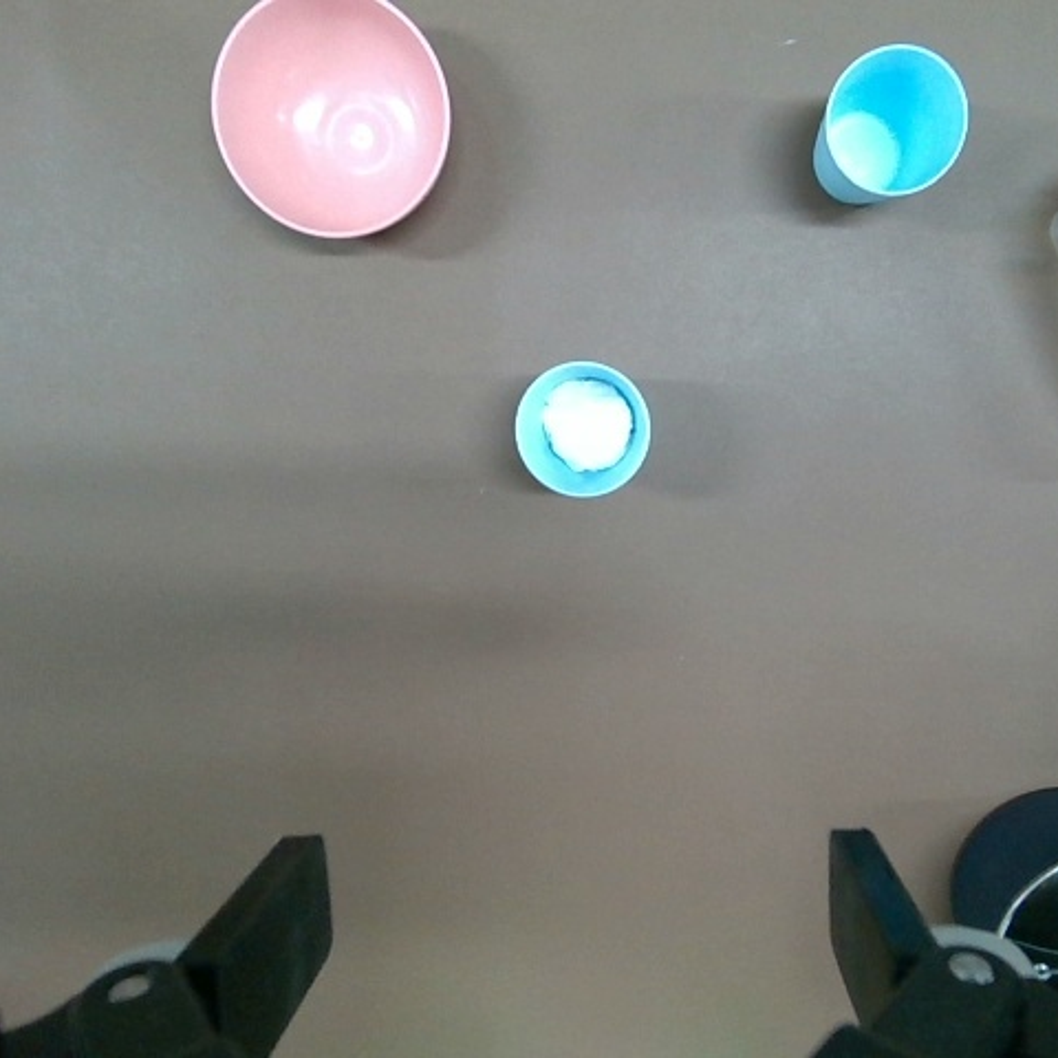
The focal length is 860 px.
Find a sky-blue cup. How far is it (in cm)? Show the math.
Location: (893, 122)
Edge pixels: (890, 45), (890, 197)
Span in pixels = 197 - 45 = 152 px
True span: about 8.4 cm
Depth = focal length * true span / span in pixels = 860 * 8.4 / 152 = 47.5 cm
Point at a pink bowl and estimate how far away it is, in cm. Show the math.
Location: (331, 104)
Edge pixels: (212, 119), (448, 119)
Span in pixels = 448 - 212 = 236 px
True span: about 13.2 cm
Depth = focal length * true span / span in pixels = 860 * 13.2 / 236 = 48.1 cm
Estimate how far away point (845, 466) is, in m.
0.564
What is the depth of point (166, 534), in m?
0.575
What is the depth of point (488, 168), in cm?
52.8
